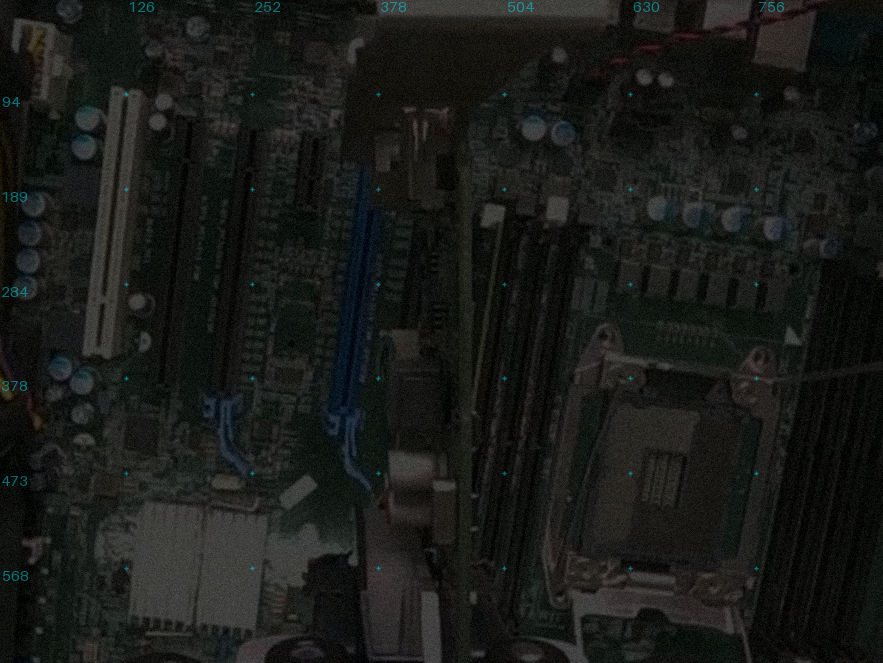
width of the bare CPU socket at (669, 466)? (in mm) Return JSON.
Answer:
{"value_mm": 49}
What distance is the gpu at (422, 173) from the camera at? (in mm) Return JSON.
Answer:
{"value_mm": 118}
